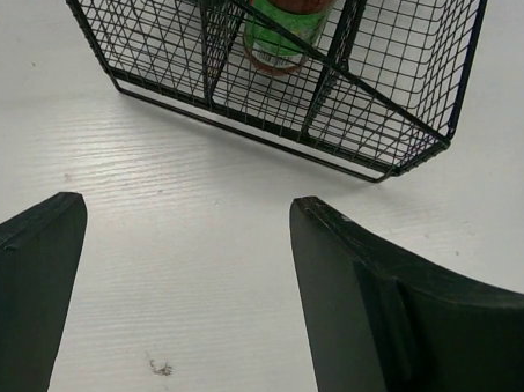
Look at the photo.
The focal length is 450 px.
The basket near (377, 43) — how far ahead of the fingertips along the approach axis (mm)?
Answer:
234 millimeters.
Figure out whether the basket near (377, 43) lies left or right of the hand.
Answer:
Right.
